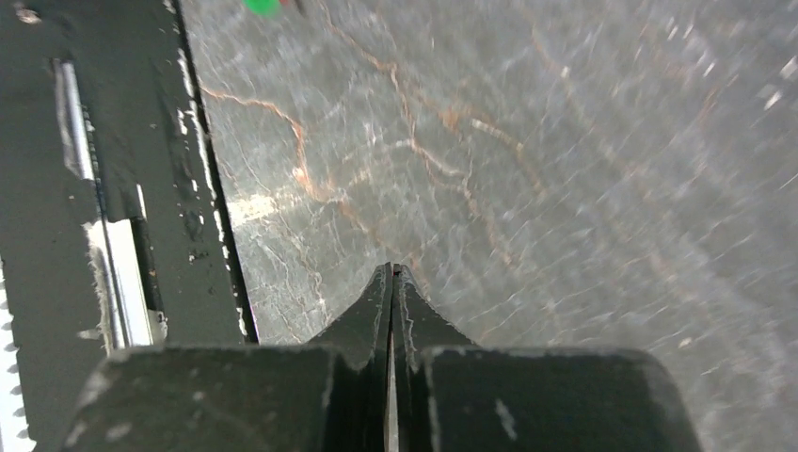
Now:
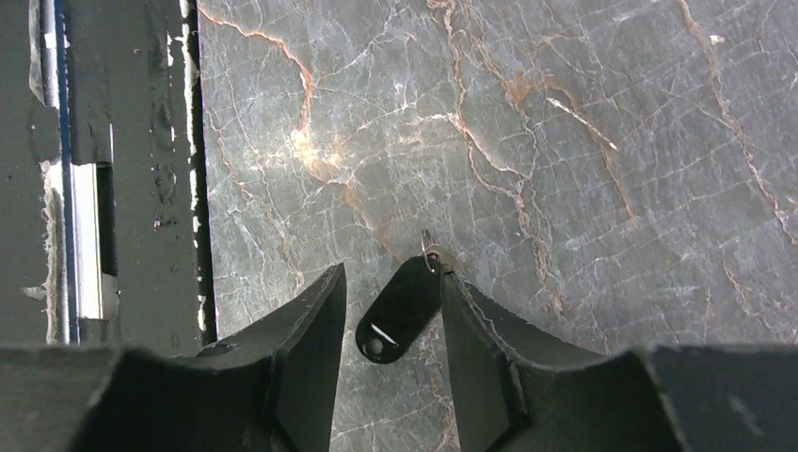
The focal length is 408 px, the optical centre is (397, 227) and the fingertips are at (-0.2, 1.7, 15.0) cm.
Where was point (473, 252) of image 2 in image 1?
[443, 233]
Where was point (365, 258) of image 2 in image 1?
[365, 252]
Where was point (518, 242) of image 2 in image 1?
[472, 220]
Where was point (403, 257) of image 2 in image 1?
[393, 247]
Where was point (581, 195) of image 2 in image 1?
[506, 181]
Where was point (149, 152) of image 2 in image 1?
[176, 202]
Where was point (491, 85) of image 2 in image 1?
[432, 116]
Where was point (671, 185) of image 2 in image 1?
[561, 166]
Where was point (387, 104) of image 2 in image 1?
[361, 139]
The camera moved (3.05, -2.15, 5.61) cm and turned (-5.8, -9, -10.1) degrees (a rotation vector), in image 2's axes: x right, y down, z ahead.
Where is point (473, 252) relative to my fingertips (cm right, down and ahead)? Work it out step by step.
Match in image 1: (443, 233)
Lens distortion: small
Corrected for the turn = (443, 233) rotated by (5.8, 9, 10.1) degrees = (511, 205)
Disparity in y = 205 - 252 = -47 px
Pixels from centre = 205 - 227 = -22 px
Depth = (focal length · move down - pixels from centre · move ahead) / disparity = (408 · (-2.15) - (-22) · 5.61) / (-47) = (-877.2 - (-123.42)) / (-47) = -753.78 / (-47) = 16.0 cm
Right of the camera = (x - centre x) · depth / focal length = (473 - 397) · 16.0 / 408 = 3.0 cm
Down from the camera = (y - centre y) · depth / focal length = (252 - 227) · 16.0 / 408 = 1.0 cm
Offset = (right, down, depth) - fingertips = (3.0, 1.0, 16.0) - (-0.2, 1.7, 15.0) = (3.2, -0.7, 1.0) cm
Between the fingers? maybe
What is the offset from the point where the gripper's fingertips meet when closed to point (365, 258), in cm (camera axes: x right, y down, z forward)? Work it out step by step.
Match in image 1: (365, 252)
Lens distortion: small
Corrected for the turn = (365, 252) rotated by (5.8, 9, 10.1) degrees = (429, 210)
Disparity in x = 429 - 365 = 64 px
Pixels from centre = 429 - 397 = 32 px
Depth = (focal length · move right - pixels from centre · move ahead) / disparity = (408 · 3.05 - 32 · 5.61) / 64 = (1244.4 - 179.52) / 64 = 1064.88 / 64 = 16.6 cm
Right of the camera = (x - centre x) · depth / focal length = (365 - 397) · 16.6 / 408 = -1.3 cm
Down from the camera = (y - centre y) · depth / focal length = (258 - 227) · 16.6 / 408 = 1.3 cm
Offset = (right, down, depth) - fingertips = (-1.3, 1.3, 16.6) - (-0.2, 1.7, 15.0) = (-1.1, -0.4, 1.6) cm
Between the fingers? maybe
